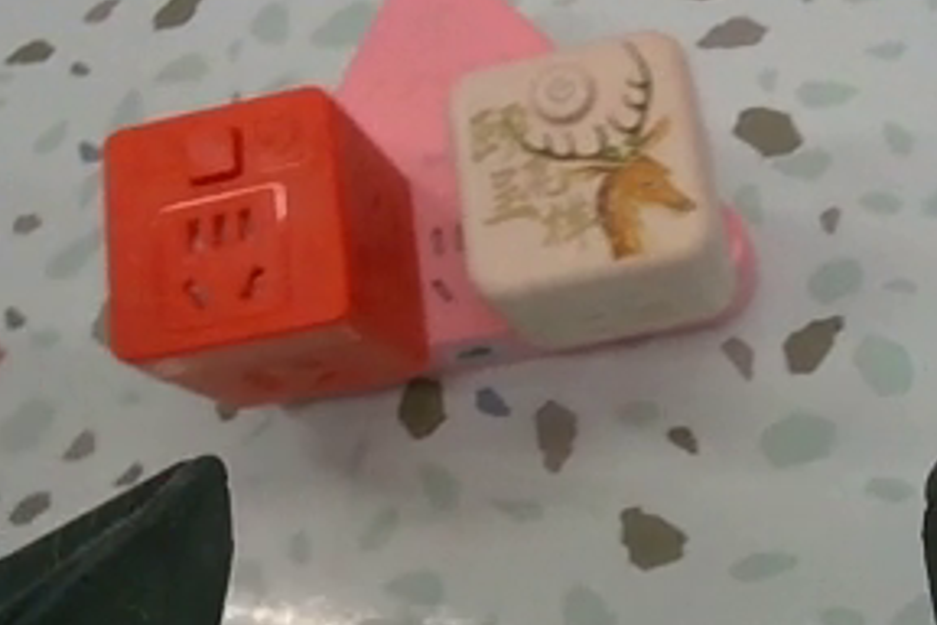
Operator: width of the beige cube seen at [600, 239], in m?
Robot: Somewhere near 0.056 meters.
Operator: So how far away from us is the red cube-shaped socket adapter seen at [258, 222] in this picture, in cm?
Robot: 29.2 centimeters or so.
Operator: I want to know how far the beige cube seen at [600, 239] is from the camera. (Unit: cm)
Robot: Somewhere near 27.7 centimeters.
